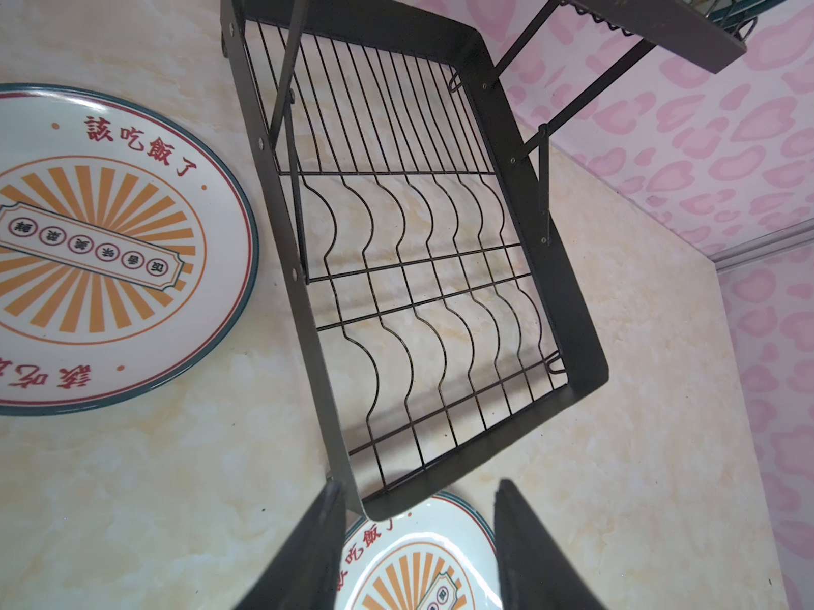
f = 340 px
Compared with the fingertips, the rack located at [448, 339] sits off to the side by 2.9 cm to the right.
The approach-axis offset between the TCP and the rack located at [448, 339] is 22.5 cm.
